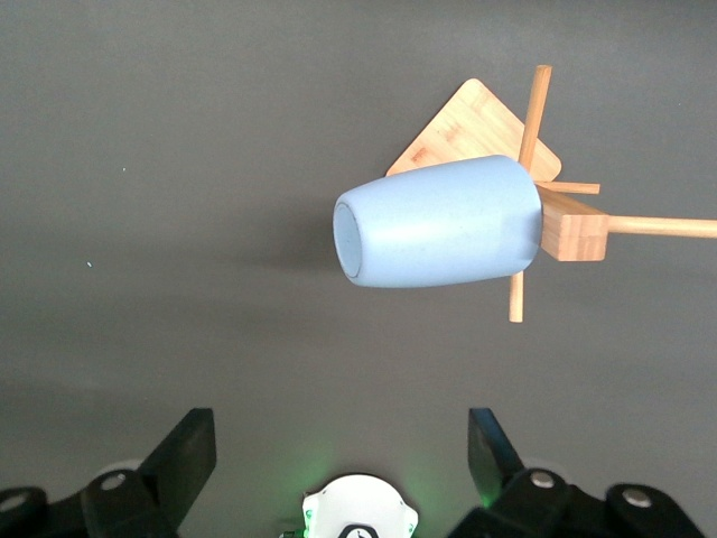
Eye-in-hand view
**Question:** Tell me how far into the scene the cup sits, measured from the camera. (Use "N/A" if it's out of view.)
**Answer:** approximately 9.0 in

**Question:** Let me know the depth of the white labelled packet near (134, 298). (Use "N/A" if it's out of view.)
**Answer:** N/A

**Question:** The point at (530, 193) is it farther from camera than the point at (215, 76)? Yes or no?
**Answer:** no

